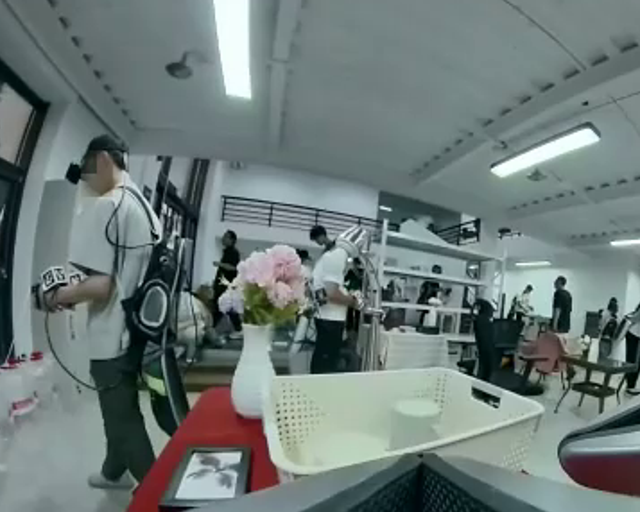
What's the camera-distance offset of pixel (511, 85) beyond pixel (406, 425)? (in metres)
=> 1.41 m
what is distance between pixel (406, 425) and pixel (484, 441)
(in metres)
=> 0.16 m
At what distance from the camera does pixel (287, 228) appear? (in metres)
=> 5.79 m
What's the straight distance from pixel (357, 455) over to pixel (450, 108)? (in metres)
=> 2.84 m
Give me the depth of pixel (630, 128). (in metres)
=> 1.40 m
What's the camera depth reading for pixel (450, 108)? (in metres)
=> 2.29 m
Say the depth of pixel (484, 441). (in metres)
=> 0.21 m
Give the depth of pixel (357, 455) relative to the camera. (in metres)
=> 0.25 m
